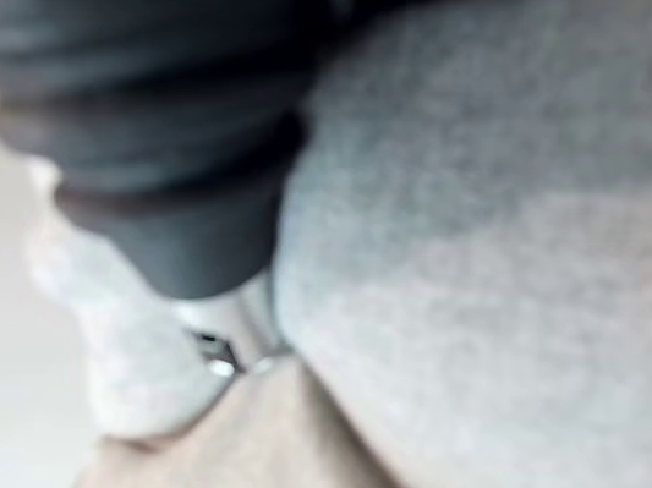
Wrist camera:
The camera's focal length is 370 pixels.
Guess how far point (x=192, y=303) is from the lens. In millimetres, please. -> ~69mm.
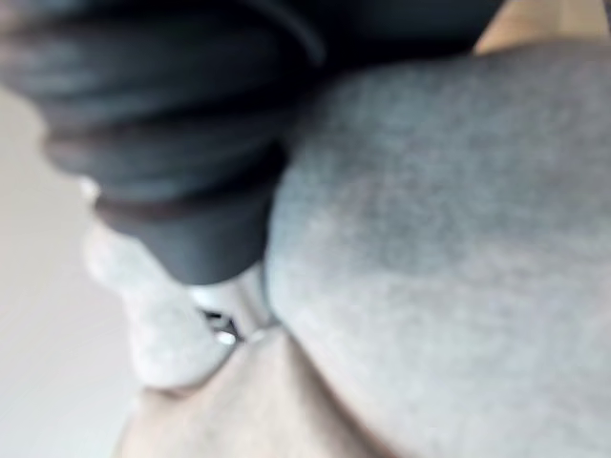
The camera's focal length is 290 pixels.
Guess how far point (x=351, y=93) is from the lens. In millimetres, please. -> ~62mm.
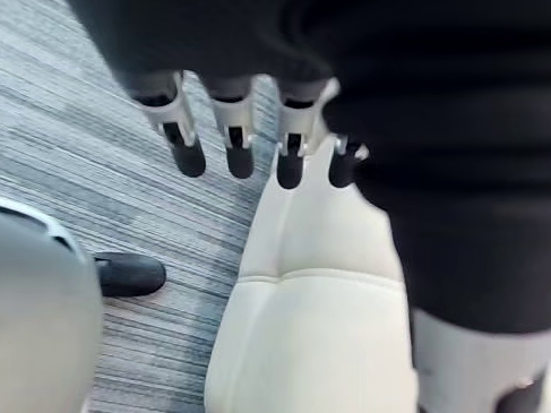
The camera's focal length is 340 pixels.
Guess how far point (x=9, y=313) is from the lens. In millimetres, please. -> ~155mm.
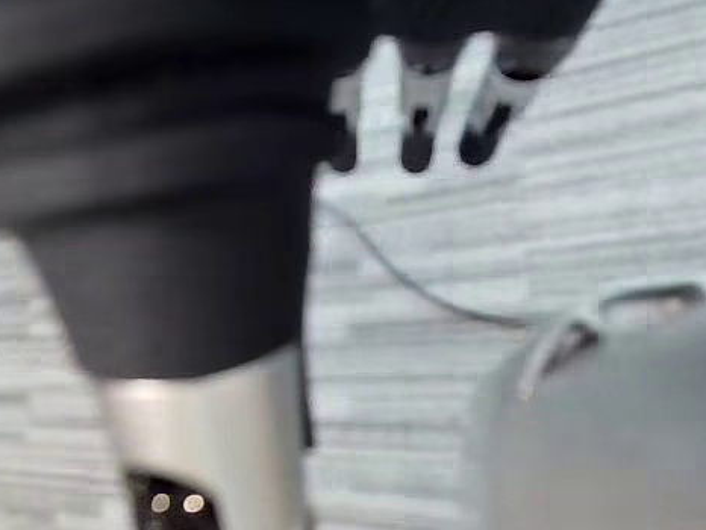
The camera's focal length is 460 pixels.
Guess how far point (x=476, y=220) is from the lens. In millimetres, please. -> ~621mm.
